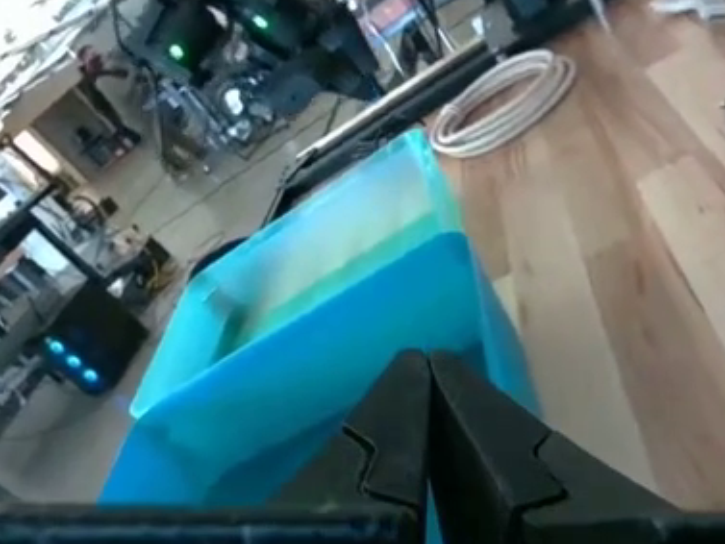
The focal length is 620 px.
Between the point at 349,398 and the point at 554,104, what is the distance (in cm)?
32.2

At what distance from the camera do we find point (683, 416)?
9.77 inches

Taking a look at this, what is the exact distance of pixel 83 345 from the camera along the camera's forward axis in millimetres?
3426

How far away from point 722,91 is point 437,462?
0.407 meters

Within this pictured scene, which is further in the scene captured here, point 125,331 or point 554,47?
point 125,331

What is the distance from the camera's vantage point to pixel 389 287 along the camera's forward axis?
35.8 cm

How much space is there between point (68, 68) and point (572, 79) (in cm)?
509.7

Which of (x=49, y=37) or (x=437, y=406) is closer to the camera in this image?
(x=437, y=406)

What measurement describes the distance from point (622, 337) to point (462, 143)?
326mm

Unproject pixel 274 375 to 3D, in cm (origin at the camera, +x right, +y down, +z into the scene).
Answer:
(-5.5, 6.5, 39.1)

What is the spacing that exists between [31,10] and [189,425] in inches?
205.78

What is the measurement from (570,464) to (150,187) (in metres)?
5.416

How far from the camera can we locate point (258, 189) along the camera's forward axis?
4.459 m

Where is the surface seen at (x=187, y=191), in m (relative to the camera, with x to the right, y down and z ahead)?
(-1.455, -0.674, 5.250)

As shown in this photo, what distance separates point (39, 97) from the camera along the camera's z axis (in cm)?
472.7

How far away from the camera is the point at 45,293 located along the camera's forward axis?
12.027 ft

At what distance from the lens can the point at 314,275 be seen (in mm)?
588

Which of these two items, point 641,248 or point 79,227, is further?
point 79,227

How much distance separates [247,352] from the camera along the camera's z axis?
38.5cm

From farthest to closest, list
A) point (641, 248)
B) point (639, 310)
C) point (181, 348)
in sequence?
point (181, 348)
point (641, 248)
point (639, 310)

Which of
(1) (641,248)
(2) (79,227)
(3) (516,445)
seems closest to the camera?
(3) (516,445)

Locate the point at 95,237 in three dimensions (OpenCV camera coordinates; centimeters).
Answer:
(-191.8, -24.9, 452.3)

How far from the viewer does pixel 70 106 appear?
4.860 m
